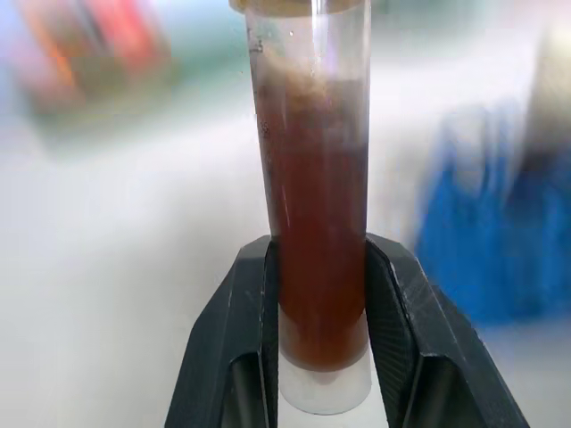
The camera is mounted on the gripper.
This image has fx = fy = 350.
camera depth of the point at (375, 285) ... 7.9 cm.
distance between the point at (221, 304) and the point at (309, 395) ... 6.2 cm.
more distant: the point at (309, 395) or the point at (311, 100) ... The point at (309, 395).
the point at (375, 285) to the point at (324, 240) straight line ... 1.5 cm.
